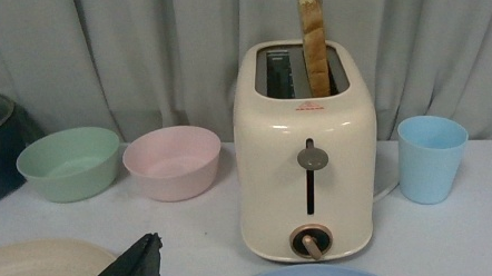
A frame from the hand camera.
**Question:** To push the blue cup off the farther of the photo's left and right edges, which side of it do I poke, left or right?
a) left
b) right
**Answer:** b

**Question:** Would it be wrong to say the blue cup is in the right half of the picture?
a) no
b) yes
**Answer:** a

